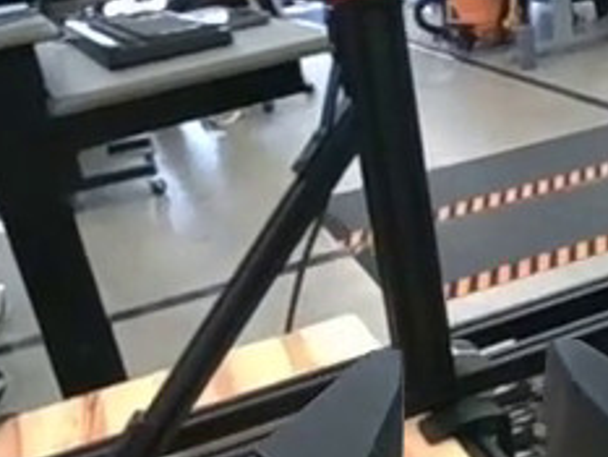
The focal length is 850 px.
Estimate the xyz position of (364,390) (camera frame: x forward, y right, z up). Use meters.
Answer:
(0.087, 0.006, -0.017)

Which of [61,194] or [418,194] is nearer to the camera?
[418,194]

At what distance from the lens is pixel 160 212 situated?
10.861 ft

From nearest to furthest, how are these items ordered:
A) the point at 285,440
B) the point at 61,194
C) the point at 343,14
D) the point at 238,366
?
the point at 285,440, the point at 343,14, the point at 238,366, the point at 61,194

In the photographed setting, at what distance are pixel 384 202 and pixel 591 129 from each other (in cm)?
310.7

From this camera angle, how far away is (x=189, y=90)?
3.413 feet

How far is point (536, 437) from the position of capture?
22.55 inches

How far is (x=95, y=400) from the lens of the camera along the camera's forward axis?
0.730 m

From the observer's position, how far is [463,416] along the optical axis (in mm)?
591

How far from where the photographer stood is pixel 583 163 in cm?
304.3

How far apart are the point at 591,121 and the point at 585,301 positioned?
3.027 metres

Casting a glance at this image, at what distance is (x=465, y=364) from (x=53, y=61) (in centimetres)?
76.9

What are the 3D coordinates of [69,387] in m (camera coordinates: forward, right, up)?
(1.063, -0.279, -0.193)

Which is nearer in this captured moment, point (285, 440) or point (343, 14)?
point (285, 440)

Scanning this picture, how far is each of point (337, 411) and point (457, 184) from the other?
3078 mm

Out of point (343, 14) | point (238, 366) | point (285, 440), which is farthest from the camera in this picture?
point (238, 366)

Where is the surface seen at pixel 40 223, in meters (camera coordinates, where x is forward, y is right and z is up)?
(0.994, -0.291, 0.006)

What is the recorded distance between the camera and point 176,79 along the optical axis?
3.359ft

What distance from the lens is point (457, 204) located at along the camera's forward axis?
9.535 feet

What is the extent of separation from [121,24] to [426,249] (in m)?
0.820

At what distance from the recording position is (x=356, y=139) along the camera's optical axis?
0.546 meters

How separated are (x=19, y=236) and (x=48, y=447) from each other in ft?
1.225
